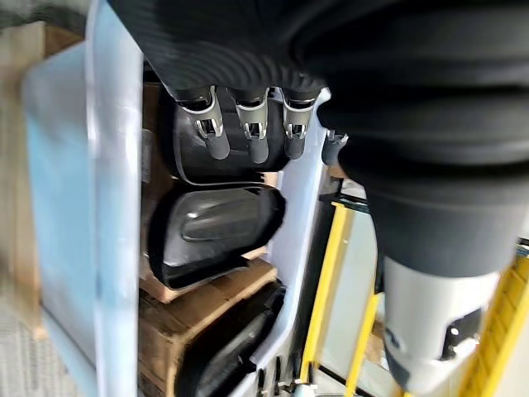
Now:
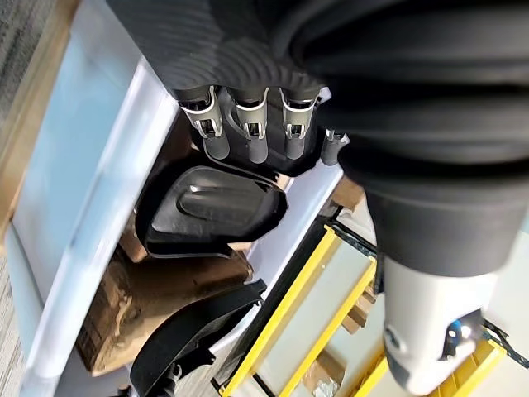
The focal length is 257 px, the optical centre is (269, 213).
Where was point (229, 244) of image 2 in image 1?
[243, 255]
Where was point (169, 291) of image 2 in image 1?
[205, 317]
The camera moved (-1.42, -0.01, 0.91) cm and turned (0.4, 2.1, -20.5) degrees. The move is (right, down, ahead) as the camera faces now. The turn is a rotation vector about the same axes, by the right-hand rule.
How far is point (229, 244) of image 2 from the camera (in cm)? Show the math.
Match in image 1: (243, 255)
Lens distortion: small
With the camera's turn undone = (243, 255) rotated by (-0.4, -2.1, 20.5) degrees = (220, 244)
Parallax in x = 220 - 229 = -9 px, too small to triangulate
Depth by eye ≈ 47.0 cm
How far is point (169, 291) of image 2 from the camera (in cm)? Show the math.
Match in image 1: (205, 317)
Lens distortion: small
With the camera's turn undone = (205, 317) rotated by (-0.4, -2.1, 20.5) degrees = (162, 289)
Parallax in x = 162 - 169 = -7 px, too small to triangulate
Depth by eye ≈ 37.2 cm
